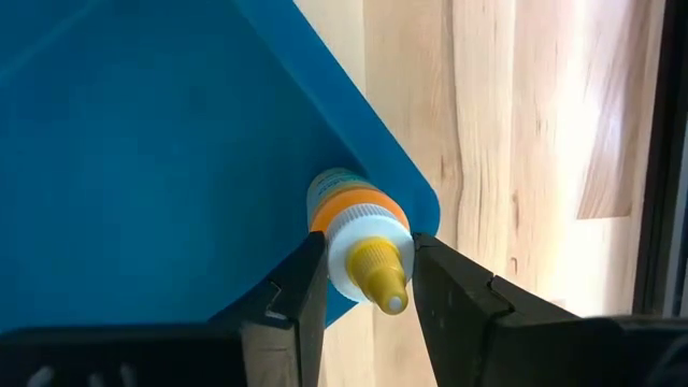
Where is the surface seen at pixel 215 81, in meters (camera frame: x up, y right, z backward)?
(0.057, -0.065, -0.180)

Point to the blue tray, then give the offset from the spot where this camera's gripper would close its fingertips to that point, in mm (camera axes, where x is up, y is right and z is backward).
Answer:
(128, 161), offset (34, -121, -71)

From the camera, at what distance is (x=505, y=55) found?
0.198 m

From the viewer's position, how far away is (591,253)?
0.227 m

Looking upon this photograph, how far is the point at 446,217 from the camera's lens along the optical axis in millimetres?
210

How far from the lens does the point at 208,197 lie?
0.617 ft

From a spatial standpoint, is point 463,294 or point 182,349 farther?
point 463,294

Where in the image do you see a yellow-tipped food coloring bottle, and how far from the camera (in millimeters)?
[360, 247], 99 millimeters

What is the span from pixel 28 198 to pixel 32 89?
2.13 inches

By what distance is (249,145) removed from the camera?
0.188m

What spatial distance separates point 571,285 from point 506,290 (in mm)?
203

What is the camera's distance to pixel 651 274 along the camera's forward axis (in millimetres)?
228

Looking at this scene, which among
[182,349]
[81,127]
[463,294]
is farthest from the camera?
[81,127]

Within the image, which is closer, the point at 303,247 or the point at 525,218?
the point at 303,247

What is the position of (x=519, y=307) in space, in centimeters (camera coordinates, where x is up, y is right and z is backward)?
(-2.1, 3.2, -6.3)

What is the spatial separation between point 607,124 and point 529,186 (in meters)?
0.062

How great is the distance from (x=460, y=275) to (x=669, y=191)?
0.733ft

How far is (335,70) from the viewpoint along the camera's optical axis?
7.11 inches

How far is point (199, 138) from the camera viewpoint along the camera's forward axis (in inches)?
7.24
